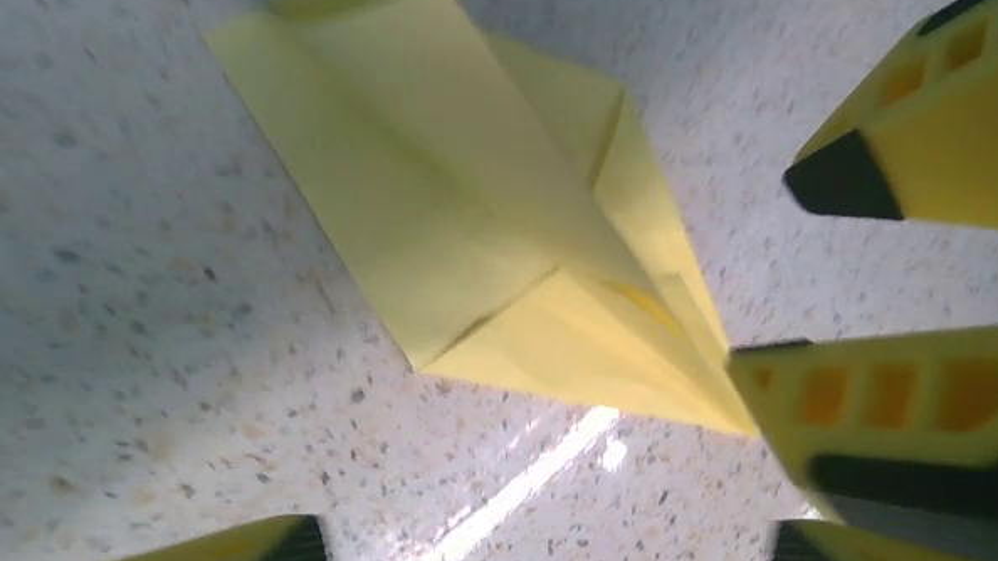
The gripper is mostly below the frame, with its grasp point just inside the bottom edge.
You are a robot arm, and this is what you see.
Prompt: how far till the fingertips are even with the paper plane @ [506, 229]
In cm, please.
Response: 12.0 centimeters.

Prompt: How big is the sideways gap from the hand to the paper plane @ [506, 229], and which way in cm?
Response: 1.3 centimeters left.

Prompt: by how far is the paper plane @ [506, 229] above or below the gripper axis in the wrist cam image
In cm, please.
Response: 0.4 centimeters up.

